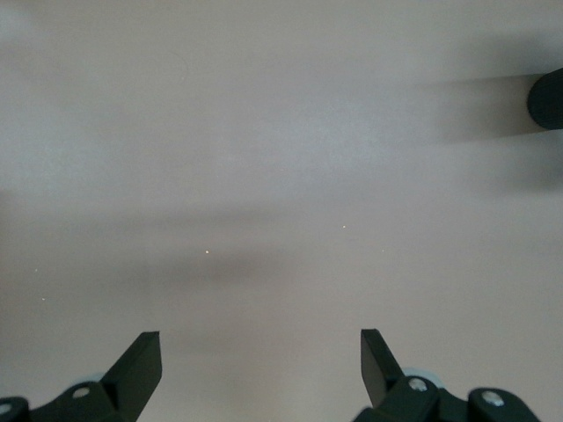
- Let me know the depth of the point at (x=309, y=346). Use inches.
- 24.7 in.
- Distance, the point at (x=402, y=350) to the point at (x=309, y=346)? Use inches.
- 6.8 in.
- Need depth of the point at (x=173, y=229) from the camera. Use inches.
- 23.7 in.
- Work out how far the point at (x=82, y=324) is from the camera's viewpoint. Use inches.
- 24.6 in.
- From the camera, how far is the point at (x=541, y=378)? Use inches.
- 25.0 in.
